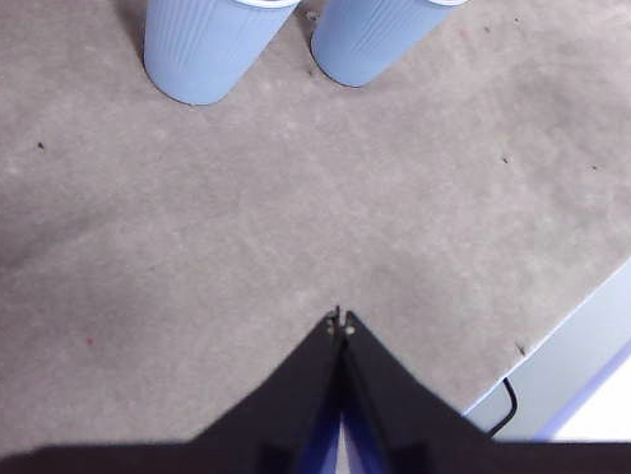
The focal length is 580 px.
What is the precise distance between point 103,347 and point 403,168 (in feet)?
0.790

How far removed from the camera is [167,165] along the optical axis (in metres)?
0.346

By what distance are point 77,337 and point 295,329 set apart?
11.5 centimetres

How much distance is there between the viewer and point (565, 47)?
595 millimetres

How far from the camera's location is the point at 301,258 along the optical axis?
359mm

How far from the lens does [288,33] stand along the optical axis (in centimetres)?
43.3

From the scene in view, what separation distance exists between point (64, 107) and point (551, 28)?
19.55 inches

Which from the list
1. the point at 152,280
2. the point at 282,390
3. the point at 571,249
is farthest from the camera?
the point at 571,249

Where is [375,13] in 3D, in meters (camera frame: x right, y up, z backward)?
(0.038, 0.143, -0.363)

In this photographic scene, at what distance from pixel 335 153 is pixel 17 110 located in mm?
196

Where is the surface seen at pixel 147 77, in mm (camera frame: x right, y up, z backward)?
(-105, 100, -365)

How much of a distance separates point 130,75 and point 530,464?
35.5cm

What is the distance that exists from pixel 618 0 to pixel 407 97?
0.421 meters

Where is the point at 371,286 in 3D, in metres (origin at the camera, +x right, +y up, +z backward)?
(0.036, -0.032, -0.374)

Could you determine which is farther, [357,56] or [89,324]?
[357,56]

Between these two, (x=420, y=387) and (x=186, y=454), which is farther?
(x=420, y=387)

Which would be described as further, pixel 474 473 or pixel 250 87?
pixel 250 87

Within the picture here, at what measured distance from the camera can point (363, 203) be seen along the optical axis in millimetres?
398

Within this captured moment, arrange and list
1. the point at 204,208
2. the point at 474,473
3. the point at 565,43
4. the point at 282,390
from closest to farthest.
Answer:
the point at 474,473
the point at 282,390
the point at 204,208
the point at 565,43

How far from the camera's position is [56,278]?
0.968ft

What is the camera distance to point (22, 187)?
0.306 metres

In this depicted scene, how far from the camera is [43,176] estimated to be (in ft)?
1.025

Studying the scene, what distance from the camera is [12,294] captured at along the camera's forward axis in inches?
11.18
